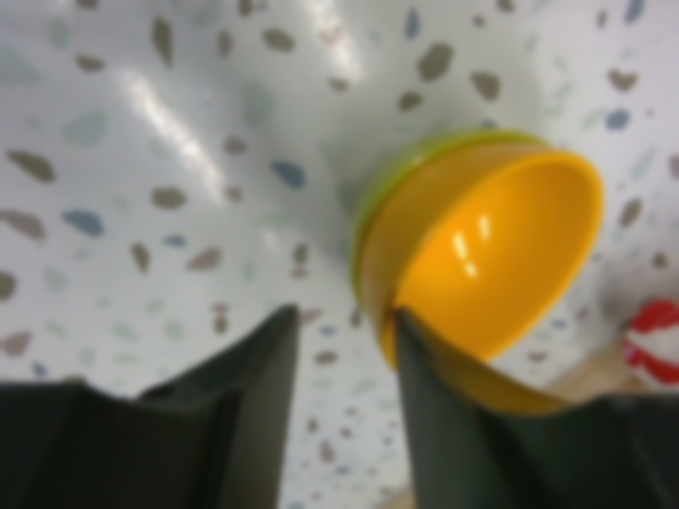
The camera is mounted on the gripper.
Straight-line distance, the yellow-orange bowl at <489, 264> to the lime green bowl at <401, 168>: 0.095 m.
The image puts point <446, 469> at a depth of 0.071 m.
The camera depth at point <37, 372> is 0.241 m.
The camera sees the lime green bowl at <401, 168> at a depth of 0.163 m.
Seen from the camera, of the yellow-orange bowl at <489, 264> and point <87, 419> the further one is the yellow-orange bowl at <489, 264>.
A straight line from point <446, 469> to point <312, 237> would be 0.173 m long.
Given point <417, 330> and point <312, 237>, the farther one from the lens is point <312, 237>.
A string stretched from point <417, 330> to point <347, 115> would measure 0.128 m.
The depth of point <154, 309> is 0.235 m.
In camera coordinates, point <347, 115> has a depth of 0.202 m.
